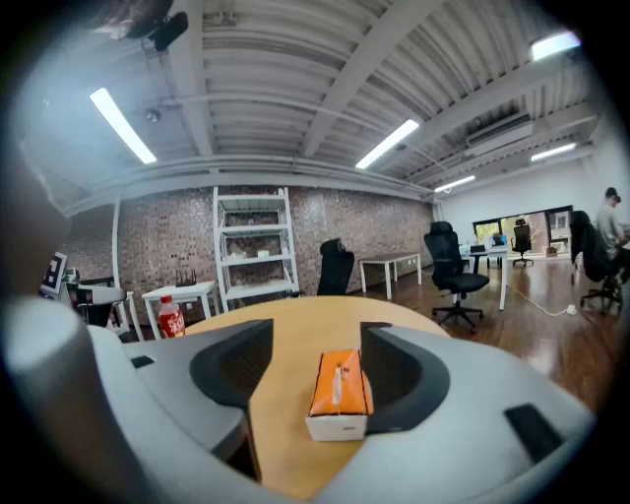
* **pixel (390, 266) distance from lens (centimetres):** 371.7
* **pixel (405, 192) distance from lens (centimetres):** 412.1
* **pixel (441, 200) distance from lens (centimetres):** 427.4
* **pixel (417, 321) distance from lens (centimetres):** 44.6
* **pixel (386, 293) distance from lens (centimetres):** 275.7
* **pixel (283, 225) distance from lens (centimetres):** 198.3
